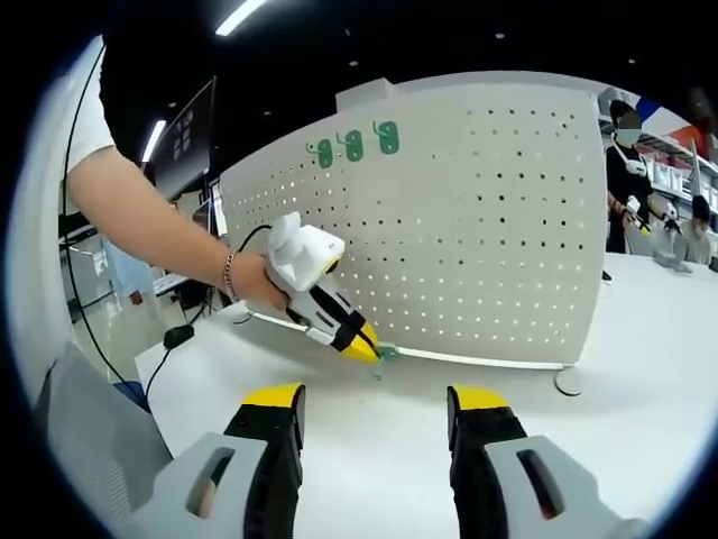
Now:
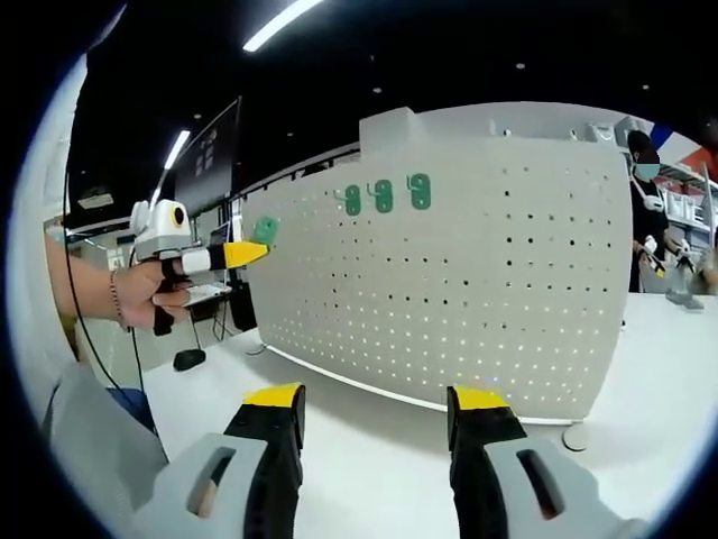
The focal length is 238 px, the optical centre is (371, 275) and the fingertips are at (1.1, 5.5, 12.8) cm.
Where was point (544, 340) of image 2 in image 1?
[524, 294]
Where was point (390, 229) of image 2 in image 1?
[362, 176]
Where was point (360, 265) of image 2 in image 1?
[335, 215]
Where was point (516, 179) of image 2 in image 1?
[481, 119]
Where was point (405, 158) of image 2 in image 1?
[373, 110]
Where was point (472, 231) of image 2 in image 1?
[441, 172]
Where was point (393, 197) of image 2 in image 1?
[363, 145]
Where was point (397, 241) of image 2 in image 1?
[369, 188]
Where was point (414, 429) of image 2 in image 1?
[405, 378]
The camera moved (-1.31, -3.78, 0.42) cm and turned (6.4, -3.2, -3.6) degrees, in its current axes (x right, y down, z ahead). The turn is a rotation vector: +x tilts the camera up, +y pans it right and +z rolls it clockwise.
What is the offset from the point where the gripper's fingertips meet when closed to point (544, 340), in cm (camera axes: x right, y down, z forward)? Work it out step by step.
Same point in image 1: (524, 294)
Lens distortion: too large to triangulate
Depth ≈ 22.4 cm
Right of the camera ≈ 20.9 cm
Down from the camera ≈ 7.9 cm
From the fingertips = (right, down, depth) - fingertips = (20.9, 7.9, 22.4) - (1.1, 5.5, 12.8) = (19.8, 2.4, 9.6) cm
If I closed now, would that point be between the fingertips? no
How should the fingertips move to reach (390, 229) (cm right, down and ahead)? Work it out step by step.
Same point in image 1: (362, 176)
Lens distortion: too large to triangulate
Depth ≈ 30.7 cm
Right of the camera ≈ 2.5 cm
Down from the camera ≈ -6.1 cm
From the fingertips = (right, down, depth) - fingertips = (2.5, -6.1, 30.7) - (1.1, 5.5, 12.8) = (1.4, -11.6, 17.9) cm
If I closed now, would that point be between the fingertips? no
